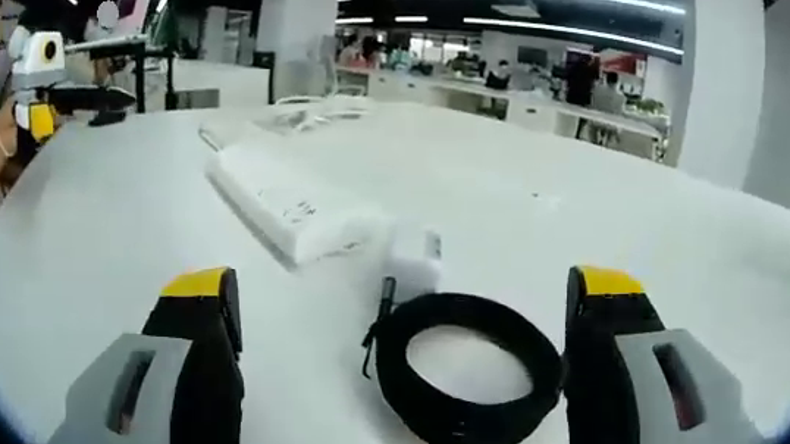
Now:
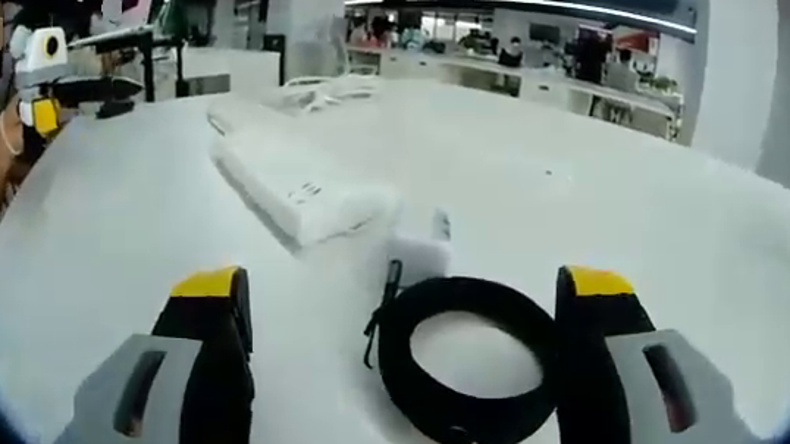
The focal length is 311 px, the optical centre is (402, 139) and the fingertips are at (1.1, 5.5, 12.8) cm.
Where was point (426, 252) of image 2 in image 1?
[419, 269]
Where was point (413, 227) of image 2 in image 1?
[406, 246]
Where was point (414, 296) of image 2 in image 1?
[409, 311]
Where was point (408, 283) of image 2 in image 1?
[403, 299]
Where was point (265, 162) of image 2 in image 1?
[258, 180]
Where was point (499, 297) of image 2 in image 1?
[491, 313]
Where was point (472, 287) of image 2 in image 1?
[464, 303]
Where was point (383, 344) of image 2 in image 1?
[380, 355]
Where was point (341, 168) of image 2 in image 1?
[333, 188]
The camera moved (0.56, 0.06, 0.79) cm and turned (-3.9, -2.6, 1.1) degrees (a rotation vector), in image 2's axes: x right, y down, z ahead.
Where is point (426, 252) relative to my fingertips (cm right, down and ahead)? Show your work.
In image 1: (419, 269)
Lens distortion: small
Without the rotation = (419, 269) rotated by (3.9, 2.6, -1.1) degrees = (435, 245)
Disparity in x = 435 - 426 = 9 px, too small to triangulate
Depth by eye ~ 15.8 cm
Right of the camera ~ 1.3 cm
Down from the camera ~ 6.0 cm
Offset = (right, down, depth) - fingertips = (1.3, 6.0, 15.8) - (1.1, 5.5, 12.8) = (0.2, 0.5, 3.0) cm
Between the fingers? no
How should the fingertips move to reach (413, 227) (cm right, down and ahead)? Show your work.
In image 1: (406, 246)
Lens distortion: small
Without the rotation = (406, 246) rotated by (3.9, 2.6, -1.1) degrees = (422, 223)
Disparity in x = 422 - 413 = 9 px, too small to triangulate
Depth by eye ~ 17.2 cm
Right of the camera = (x - centre x) * depth / focal length = (413 - 402) * 17.2 / 311 = 0.6 cm
Down from the camera = (y - centre y) * depth / focal length = (227 - 139) * 17.2 / 311 = 4.9 cm
Offset = (right, down, depth) - fingertips = (0.6, 4.9, 17.2) - (1.1, 5.5, 12.8) = (-0.5, -0.6, 4.4) cm
Between the fingers? no
